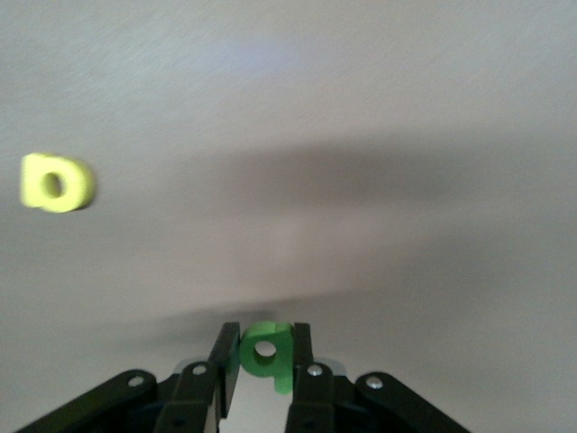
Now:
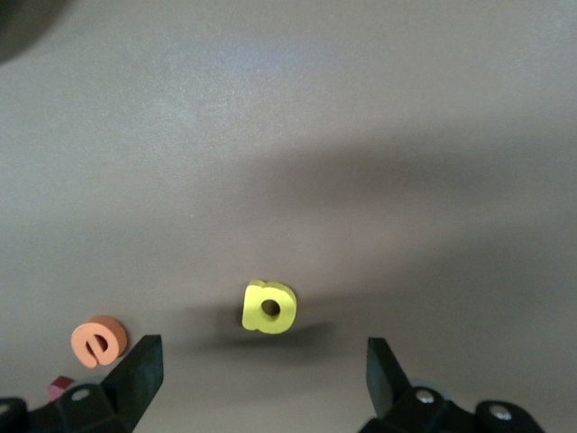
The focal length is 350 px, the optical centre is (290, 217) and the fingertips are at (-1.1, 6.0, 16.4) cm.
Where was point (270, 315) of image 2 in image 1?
[55, 192]
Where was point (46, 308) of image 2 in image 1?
out of view
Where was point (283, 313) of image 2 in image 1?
[69, 190]
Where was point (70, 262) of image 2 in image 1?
out of view
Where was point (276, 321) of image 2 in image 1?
[60, 198]
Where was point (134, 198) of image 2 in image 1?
out of view
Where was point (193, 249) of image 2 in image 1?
out of view
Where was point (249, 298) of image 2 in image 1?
[27, 168]
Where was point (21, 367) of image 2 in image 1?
out of view
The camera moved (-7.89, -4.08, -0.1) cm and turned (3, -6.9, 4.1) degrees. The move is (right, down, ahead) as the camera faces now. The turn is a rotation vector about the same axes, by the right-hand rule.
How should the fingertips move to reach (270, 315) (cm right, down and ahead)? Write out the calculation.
Match in image 1: (55, 192)
Lens distortion: small
With the camera's turn undone = (55, 192) rotated by (-3, 6.9, -4.1) degrees = (112, 226)
Shift in x = 112 - 270 = -158 px
Pixels from centre = 112 - 290 = -178 px
Depth = (focal length * move right - pixels from centre * move ahead) / shift = (350 * (-7.89) - (-178) * (-0.1)) / (-158) = (-2761.5 - 17.8) / (-158) = -2779.3 / (-158) = 17.6 cm
Right of the camera = (x - centre x) * depth / focal length = (270 - 290) * 17.6 / 350 = -1.0 cm
Down from the camera = (y - centre y) * depth / focal length = (315 - 217) * 17.6 / 350 = 4.9 cm
Offset = (right, down, depth) - fingertips = (-1.0, 4.9, 17.6) - (-1.1, 6.0, 16.4) = (0.1, -1.1, 1.2) cm
Is that point where the fingertips would close? maybe
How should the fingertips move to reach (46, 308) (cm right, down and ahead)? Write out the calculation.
Match in image 1: out of view, so can't triangulate
Estimated depth ≈ 18.1 cm
Right of the camera ≈ -12.8 cm
Down from the camera ≈ 4.7 cm
Offset = (right, down, depth) - fingertips = (-12.8, 4.7, 18.1) - (-1.1, 6.0, 16.4) = (-11.7, -1.3, 1.7) cm
Is that point where the fingertips would close? no
